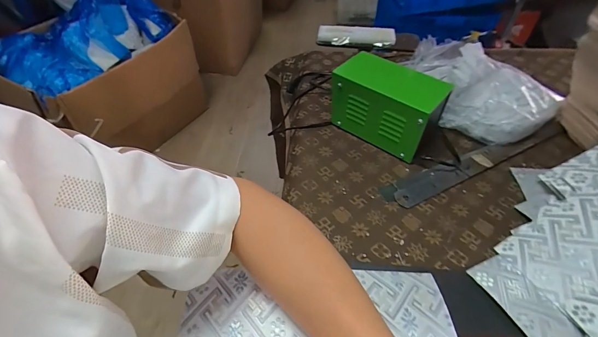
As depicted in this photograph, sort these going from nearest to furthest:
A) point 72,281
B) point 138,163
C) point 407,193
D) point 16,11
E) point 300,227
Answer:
point 72,281 < point 138,163 < point 300,227 < point 407,193 < point 16,11

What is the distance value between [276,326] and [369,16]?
2.680 m

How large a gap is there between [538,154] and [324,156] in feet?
1.118

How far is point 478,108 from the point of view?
0.523m

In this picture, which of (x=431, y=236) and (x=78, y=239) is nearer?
(x=78, y=239)

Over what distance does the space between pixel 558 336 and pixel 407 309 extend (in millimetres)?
153

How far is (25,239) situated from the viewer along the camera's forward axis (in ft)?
0.577

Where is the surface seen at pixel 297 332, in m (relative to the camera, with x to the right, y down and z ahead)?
(-0.002, 0.157, 0.309)

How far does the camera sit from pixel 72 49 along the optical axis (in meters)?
1.313

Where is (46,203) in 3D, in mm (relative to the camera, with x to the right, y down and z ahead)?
(-156, 22, 199)

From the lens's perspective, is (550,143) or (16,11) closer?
(550,143)

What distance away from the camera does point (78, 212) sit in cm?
20.8

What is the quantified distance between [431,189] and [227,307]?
1.043 feet

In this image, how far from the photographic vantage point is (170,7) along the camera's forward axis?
1.707 m

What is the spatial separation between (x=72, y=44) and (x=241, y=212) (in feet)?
4.691

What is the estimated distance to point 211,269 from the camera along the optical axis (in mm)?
288

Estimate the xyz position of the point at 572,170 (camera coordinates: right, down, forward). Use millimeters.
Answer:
(364, 3, 429)

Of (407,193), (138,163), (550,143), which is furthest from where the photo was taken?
(550,143)

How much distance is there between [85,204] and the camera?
0.212 metres

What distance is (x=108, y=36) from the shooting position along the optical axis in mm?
1414

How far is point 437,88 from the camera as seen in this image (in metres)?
0.485

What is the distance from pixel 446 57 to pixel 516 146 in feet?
0.682

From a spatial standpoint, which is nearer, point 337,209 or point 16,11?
point 337,209
